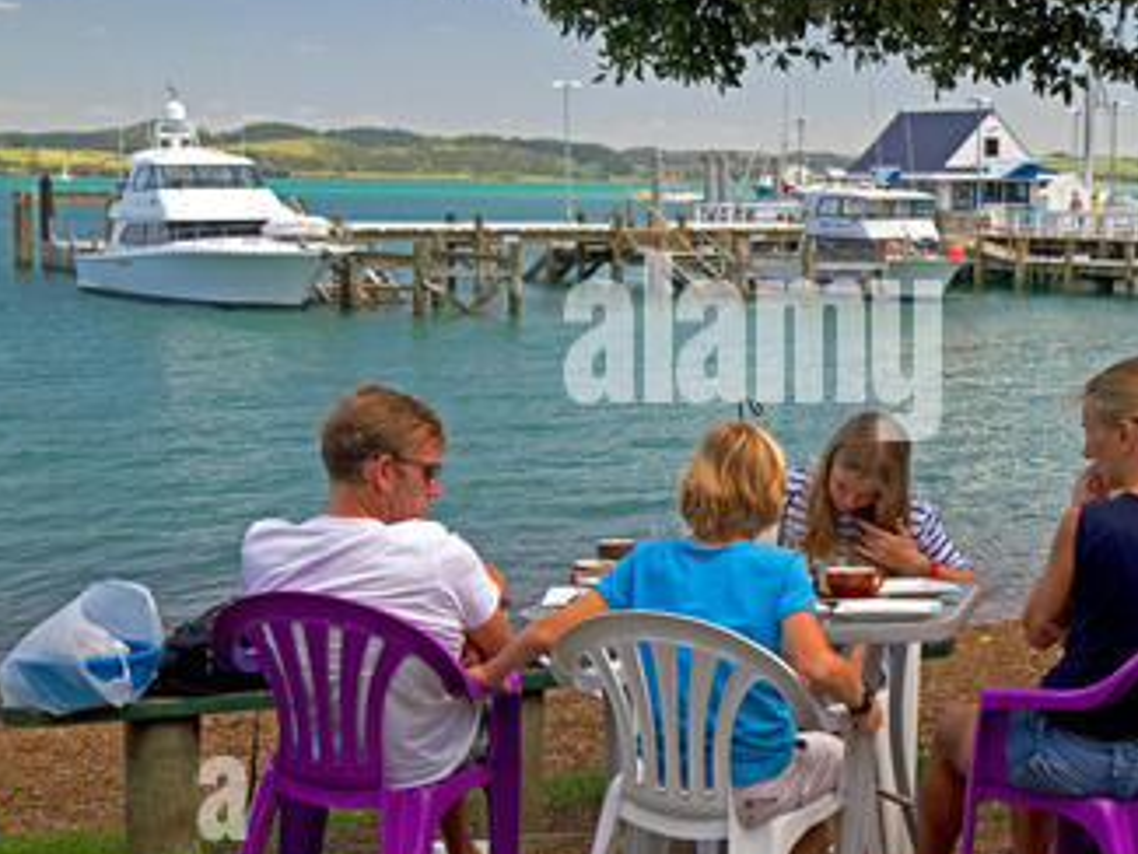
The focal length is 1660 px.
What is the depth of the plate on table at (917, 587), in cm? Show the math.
Opposite edges: (880, 587), (958, 587)
Physical size ≈ 18.5 cm
Apparent size = 958 − 880 = 78 px
Depth = focal length × physical size / apparent size = 1660 × 18.5 / 78 = 393.7 cm
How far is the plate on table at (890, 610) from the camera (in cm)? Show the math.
Opposite edges: (822, 608), (942, 608)
Physical size ≈ 26.6 cm
Apparent size = 942 − 822 = 120 px
Depth = focal length × physical size / apparent size = 1660 × 26.6 / 120 = 368.0 cm
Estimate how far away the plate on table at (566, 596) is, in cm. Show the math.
Opposite edges: (543, 596), (586, 591)
Physical size ≈ 9.9 cm
Apparent size = √((586 − 543)² + (596 − 591)²) = 43 px
Depth = focal length × physical size / apparent size = 1660 × 9.9 / 43 = 382.2 cm
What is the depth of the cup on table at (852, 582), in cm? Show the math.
Opposite edges: (823, 581), (882, 581)
Physical size ≈ 13.5 cm
Apparent size = 882 − 823 = 59 px
Depth = focal length × physical size / apparent size = 1660 × 13.5 / 59 = 379.8 cm
